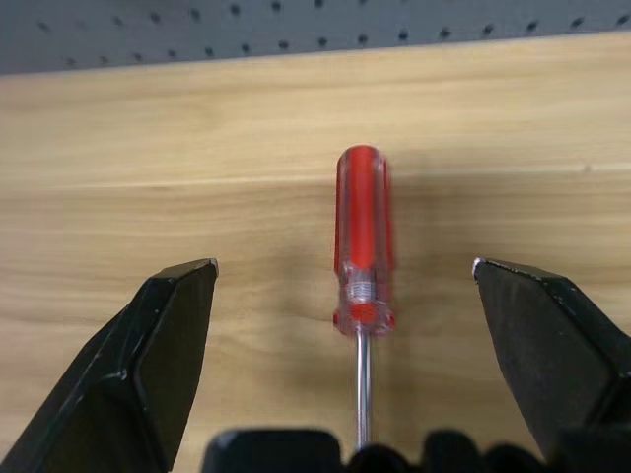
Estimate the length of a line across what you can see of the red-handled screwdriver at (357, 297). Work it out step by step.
Physical size ≈ 1.8 cm
Opposite edges: (339, 297), (390, 297)
Size in the image = 390 - 339 = 51 px
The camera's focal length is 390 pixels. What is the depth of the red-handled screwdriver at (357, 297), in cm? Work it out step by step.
Distance from the camera = focal length × physical size / size in the image = 390 × 1.8 / 51 = 13.8 cm
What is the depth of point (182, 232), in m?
0.176
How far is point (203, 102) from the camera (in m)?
0.217
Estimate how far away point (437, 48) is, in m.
0.218
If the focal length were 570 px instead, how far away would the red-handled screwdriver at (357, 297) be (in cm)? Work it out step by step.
Distance from the camera = focal length × physical size / size in the image = 570 × 1.8 / 51 = 20.1 cm
